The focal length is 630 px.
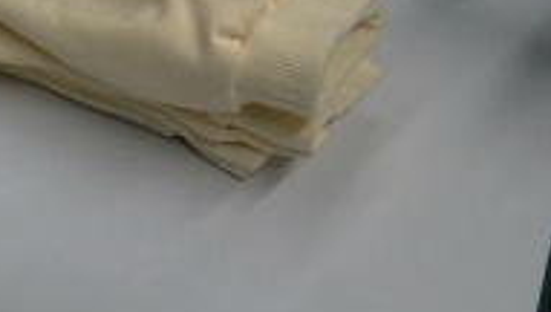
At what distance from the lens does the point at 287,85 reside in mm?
209

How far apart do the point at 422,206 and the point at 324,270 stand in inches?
2.33

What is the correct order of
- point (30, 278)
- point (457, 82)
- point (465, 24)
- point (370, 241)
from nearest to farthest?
point (30, 278) → point (370, 241) → point (457, 82) → point (465, 24)

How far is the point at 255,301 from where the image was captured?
0.682 ft

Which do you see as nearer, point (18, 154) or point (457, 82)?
point (18, 154)

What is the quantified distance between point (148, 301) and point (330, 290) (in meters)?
0.063

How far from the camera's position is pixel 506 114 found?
0.329m

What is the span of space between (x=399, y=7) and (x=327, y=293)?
0.228 meters

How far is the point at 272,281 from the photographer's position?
21.7 centimetres

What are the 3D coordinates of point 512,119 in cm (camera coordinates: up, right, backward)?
(1.7, 11.2, -32.6)

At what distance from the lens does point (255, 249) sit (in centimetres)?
22.5

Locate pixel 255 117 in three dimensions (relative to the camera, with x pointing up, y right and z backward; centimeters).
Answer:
(1.4, -0.8, -23.2)

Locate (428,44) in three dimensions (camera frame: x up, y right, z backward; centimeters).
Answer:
(6.0, 8.2, -36.6)

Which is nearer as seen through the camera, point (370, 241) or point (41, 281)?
point (41, 281)

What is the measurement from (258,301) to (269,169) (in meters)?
0.067

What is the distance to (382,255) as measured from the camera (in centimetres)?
23.8

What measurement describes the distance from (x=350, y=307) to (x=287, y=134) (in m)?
0.064

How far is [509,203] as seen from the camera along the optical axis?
277 mm

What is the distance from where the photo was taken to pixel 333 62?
24.1 cm

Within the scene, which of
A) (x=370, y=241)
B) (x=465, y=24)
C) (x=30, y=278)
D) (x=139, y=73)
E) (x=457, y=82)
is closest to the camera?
(x=30, y=278)

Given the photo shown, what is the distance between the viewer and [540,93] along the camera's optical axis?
0.350m

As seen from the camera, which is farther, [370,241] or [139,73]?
[370,241]

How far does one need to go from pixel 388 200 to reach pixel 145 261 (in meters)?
0.104
